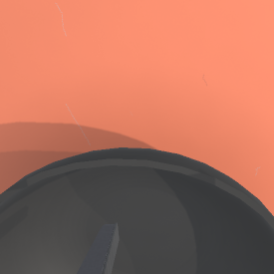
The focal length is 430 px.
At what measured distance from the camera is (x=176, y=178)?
221mm

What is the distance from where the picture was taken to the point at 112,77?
0.670 ft

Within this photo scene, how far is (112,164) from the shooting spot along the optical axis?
166mm

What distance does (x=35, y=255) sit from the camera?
0.242 metres

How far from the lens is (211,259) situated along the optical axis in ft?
0.807

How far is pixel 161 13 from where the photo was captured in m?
0.187

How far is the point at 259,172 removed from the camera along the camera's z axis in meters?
0.221

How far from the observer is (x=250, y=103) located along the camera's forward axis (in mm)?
202
